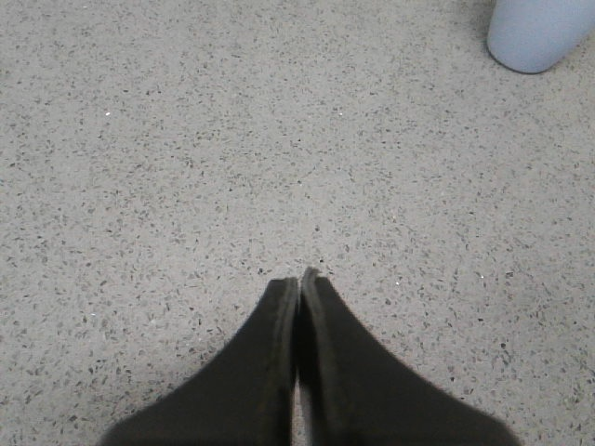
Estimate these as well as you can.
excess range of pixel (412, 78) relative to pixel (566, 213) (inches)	2.0
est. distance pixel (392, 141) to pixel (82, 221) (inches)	7.6
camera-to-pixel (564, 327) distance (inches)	9.6
